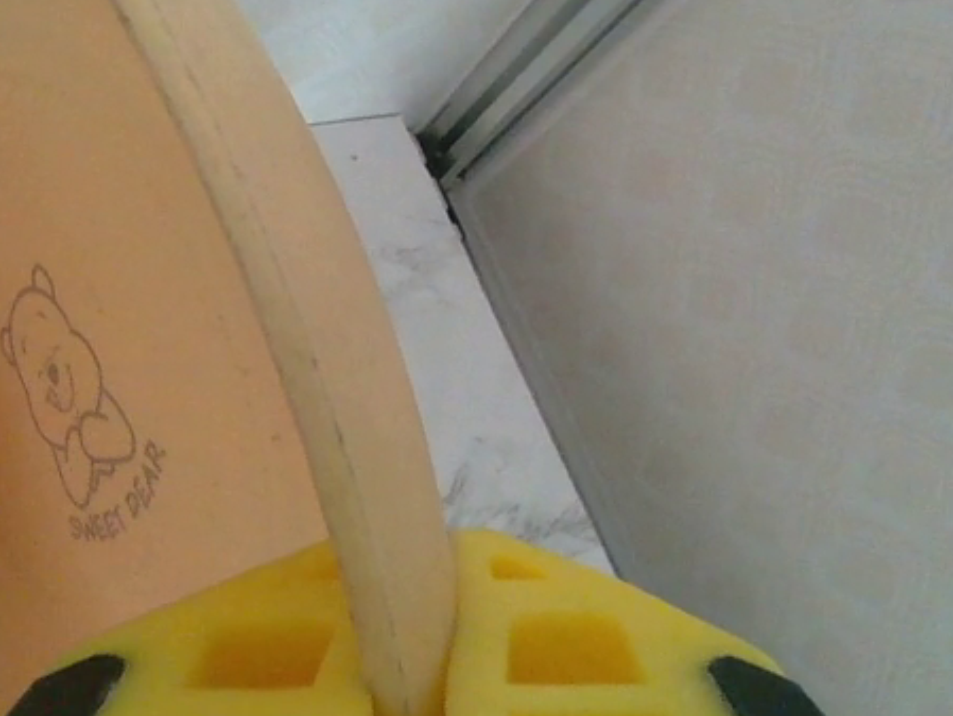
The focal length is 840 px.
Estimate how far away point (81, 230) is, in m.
0.123
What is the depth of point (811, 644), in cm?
38.1
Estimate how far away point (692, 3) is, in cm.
36.9
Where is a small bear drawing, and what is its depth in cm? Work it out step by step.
Pixel: (81, 421)
Edge pixels: (17, 294), (107, 475)
Size in pixels = sqrt((107 - 17)^2 + (475 - 294)^2) = 202 px
Actual size ≈ 3.4 cm
Distance = focal length * actual size / size in pixels = 840 * 3.4 / 202 = 14.1 cm
